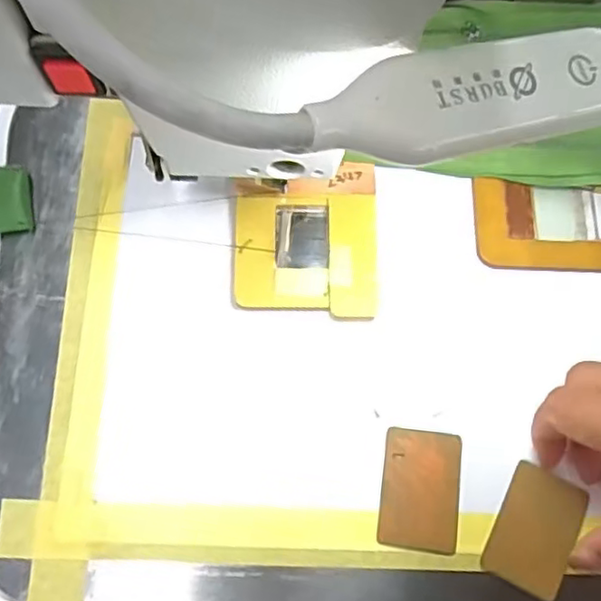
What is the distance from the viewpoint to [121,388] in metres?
0.295

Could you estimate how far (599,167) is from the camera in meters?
0.327

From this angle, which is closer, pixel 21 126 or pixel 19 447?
pixel 19 447

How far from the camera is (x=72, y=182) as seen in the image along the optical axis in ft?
1.070

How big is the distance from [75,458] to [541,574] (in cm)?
21.5

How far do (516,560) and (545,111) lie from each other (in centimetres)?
20.1

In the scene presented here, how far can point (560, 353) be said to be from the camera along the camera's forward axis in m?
0.311

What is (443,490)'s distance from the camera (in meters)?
0.285

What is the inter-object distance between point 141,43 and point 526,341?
0.235 m

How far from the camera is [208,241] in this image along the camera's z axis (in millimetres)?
319

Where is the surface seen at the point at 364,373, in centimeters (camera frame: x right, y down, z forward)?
(3.1, 3.5, 30.3)

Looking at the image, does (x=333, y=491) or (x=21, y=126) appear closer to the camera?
(x=333, y=491)

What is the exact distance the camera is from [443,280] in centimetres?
31.6

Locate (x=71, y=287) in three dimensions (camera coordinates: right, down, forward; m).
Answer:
(-0.113, -0.006, 0.308)

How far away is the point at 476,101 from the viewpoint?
0.163m

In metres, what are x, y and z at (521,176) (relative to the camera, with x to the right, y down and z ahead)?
(0.115, -0.065, 0.326)

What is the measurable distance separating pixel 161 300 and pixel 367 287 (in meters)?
0.102

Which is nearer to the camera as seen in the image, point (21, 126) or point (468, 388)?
point (468, 388)

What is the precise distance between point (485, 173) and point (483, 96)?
16.8 centimetres

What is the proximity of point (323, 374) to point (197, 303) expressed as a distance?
70 millimetres

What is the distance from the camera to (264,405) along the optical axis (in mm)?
299
